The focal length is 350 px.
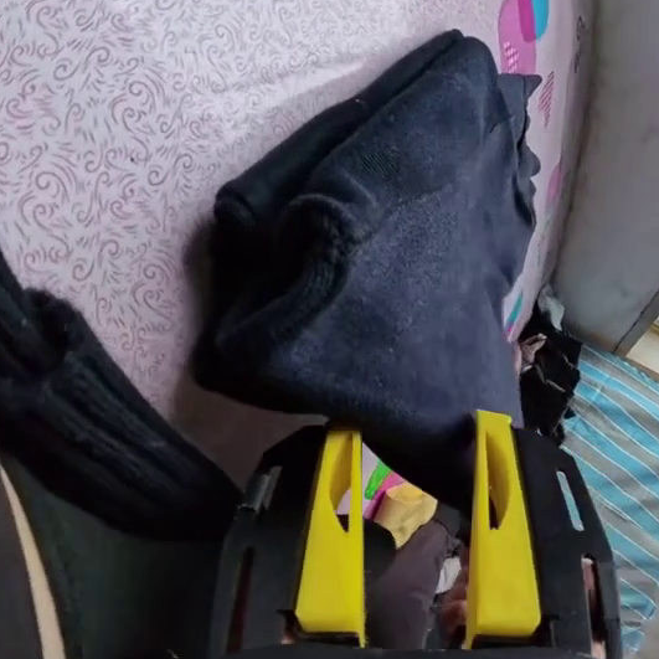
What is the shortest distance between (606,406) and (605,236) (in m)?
0.764

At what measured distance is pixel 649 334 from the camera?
1.354 meters

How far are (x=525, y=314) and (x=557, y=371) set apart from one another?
0.241 m

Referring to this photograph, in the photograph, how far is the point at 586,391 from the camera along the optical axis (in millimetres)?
1272

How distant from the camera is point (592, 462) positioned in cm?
110.8

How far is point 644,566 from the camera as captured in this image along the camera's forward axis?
2.673ft

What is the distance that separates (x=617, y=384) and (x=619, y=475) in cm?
44.7

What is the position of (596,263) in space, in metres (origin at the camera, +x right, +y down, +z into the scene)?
(1.029, -0.329, 1.138)

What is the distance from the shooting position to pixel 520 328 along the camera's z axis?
1.140m

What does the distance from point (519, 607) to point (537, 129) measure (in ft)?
2.130

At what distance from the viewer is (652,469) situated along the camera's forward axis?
0.998 meters

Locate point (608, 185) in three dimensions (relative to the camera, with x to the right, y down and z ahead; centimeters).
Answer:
(85.1, -53.7, 87.1)

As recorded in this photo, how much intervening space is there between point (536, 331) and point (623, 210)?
1.813 feet

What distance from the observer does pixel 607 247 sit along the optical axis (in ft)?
3.417

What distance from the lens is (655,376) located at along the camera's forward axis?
1.238 m

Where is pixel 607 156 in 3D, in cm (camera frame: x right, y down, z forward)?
(79.0, -59.8, 80.4)

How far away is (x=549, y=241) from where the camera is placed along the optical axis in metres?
0.940
